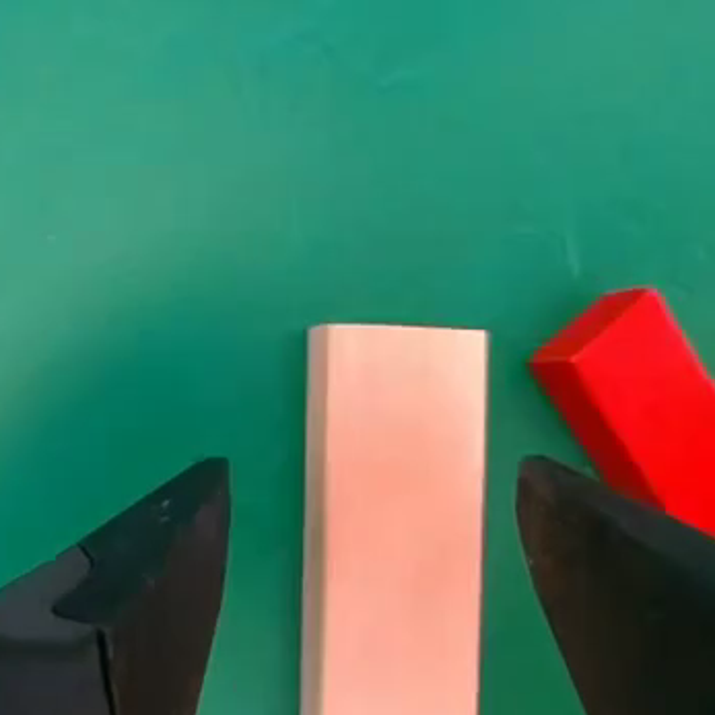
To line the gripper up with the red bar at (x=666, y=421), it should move 5.9cm to the right and 0.4cm up.
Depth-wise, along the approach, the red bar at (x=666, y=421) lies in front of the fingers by 2.1cm.
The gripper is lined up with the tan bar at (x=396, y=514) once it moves 0.5cm to the right and 0.5cm down.
